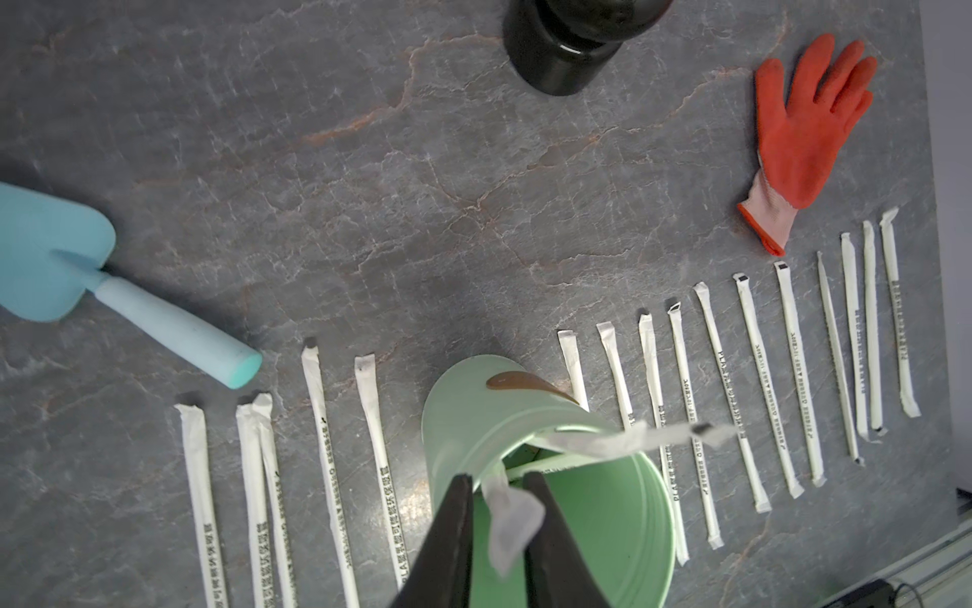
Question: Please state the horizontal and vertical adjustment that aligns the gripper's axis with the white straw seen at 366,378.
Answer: Left 3.7 in, then down 3.2 in

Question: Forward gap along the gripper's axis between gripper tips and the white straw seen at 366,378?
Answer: 5.8 in

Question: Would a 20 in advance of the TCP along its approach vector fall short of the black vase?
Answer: No

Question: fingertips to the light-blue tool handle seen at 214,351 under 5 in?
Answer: No

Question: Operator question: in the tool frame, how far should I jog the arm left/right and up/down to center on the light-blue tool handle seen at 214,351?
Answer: Left 6.9 in, then down 1.4 in

